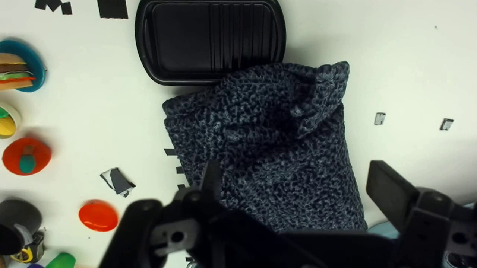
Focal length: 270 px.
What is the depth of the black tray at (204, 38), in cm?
46.9
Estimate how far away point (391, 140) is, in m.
0.576
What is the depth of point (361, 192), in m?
0.640
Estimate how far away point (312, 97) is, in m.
0.384
